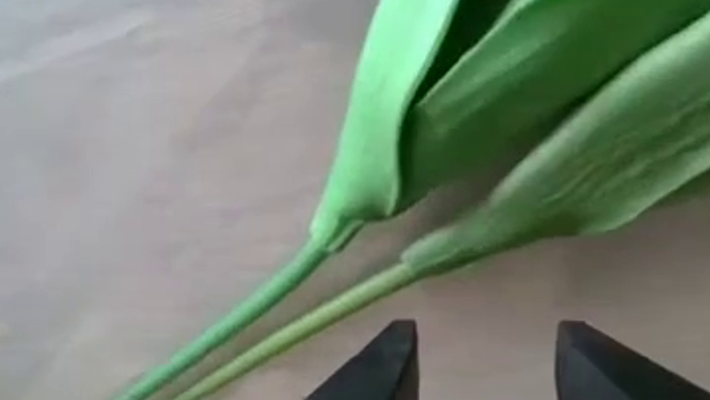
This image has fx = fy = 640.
- How far into the scene is point (93, 187), counting from the camera? Reply in plain English.
- 13.0 cm, roughly.
- If you measured from the camera, would point (637, 133) or point (246, 214) be closer? Reply in plain English.
- Point (637, 133) is in front.
- Guess how far point (10, 153) is from the lens. Reply in plain English.
- The camera is 13.1 cm from point (10, 153).
- What distance separates point (44, 179) from the camera? Reply in plain English.
- The depth is 13.3 cm.
- Quick one: depth of point (428, 214)? Reply in plain English.
- Approximately 11.3 cm.
- More than 20 cm between the camera and point (323, 76)? Answer yes or no.
- No.
